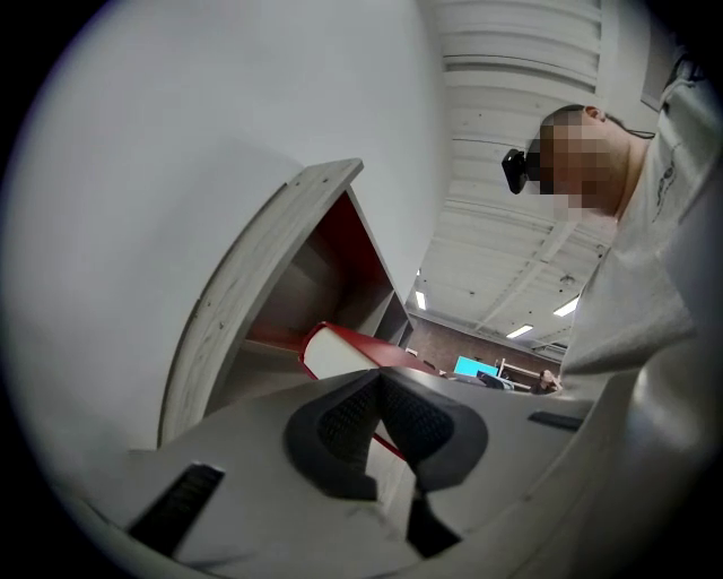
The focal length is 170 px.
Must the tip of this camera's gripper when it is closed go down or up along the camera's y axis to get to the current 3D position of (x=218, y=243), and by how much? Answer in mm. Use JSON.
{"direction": "up", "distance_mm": 117}

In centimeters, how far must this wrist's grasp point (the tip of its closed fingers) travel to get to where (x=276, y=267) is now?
13.1

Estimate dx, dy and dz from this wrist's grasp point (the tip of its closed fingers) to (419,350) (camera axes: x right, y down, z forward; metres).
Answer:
(1.569, 1.974, 4.984)

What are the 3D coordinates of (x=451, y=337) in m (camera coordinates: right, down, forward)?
(2.562, 1.624, 4.950)

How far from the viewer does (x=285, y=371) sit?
370mm

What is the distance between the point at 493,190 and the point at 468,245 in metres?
1.00

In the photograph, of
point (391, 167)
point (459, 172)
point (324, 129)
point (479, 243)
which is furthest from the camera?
point (479, 243)

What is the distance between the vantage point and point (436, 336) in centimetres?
512.5

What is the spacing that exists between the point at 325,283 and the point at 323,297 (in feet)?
0.13

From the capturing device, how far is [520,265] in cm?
201.0

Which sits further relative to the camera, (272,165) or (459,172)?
(459,172)

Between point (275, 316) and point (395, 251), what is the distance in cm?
58.8

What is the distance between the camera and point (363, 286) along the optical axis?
0.48 m

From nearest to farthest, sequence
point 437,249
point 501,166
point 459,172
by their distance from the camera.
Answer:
point 501,166 < point 459,172 < point 437,249

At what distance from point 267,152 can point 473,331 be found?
5.80 metres

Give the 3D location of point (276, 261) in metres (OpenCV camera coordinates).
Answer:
(-0.094, -0.024, 0.157)

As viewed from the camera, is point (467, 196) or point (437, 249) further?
point (437, 249)

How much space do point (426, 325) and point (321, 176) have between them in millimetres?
5696

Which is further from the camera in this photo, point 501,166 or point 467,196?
point 467,196

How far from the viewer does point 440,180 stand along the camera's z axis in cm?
110.0

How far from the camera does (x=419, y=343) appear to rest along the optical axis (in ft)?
17.01

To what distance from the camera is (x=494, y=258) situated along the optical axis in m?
2.20

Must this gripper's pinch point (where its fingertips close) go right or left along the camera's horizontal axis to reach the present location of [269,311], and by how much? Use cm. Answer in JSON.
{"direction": "left", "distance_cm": 20.4}

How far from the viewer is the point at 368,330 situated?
0.42m

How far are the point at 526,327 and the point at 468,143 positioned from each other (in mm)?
3652

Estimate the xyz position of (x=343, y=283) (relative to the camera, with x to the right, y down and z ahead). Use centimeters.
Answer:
(-7.2, -0.8, 47.4)

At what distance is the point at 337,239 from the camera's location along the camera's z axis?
33.4 centimetres
